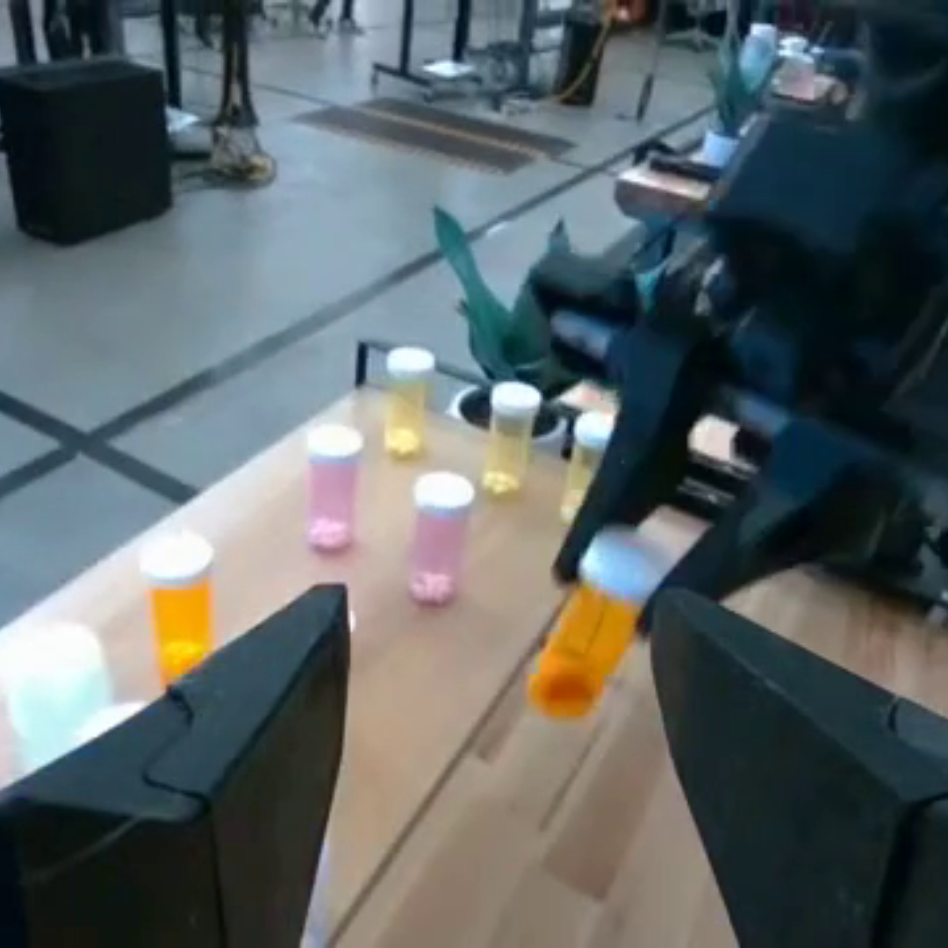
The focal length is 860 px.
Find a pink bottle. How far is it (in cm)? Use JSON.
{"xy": [443, 496], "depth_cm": 38.4}
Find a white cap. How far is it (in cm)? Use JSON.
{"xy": [180, 551], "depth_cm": 33.5}
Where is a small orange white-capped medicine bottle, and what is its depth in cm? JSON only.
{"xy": [625, 564], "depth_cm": 24.3}
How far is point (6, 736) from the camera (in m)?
0.33
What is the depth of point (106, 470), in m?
2.12
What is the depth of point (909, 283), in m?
0.24
